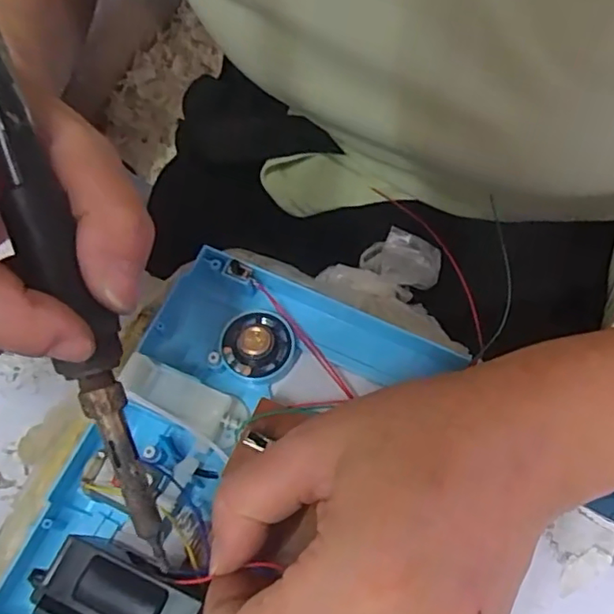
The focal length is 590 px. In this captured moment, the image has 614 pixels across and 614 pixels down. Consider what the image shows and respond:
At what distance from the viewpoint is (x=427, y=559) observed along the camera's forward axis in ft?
0.46

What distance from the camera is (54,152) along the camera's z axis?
185 millimetres

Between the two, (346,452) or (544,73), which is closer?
(346,452)

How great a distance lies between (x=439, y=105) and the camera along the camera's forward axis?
22.5 cm

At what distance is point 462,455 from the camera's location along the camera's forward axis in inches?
6.16

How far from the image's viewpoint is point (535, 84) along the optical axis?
0.20 metres

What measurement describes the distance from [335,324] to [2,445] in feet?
0.53

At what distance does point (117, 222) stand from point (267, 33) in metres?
0.11

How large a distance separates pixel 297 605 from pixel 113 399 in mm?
82

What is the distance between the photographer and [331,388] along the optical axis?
0.806 ft

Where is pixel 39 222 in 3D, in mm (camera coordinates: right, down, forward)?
(-74, -22, 176)

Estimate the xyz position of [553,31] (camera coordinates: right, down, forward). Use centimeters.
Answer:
(7.9, -8.5, 19.3)

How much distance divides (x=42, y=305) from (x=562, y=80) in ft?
0.57

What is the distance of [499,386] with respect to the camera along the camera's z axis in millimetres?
174

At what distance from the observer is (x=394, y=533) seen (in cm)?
14.0

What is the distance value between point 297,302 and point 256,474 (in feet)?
0.31

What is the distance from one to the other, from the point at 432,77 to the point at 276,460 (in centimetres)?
14.6

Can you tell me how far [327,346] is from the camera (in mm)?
250

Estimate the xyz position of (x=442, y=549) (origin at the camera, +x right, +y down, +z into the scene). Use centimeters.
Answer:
(3.6, 6.4, 14.3)
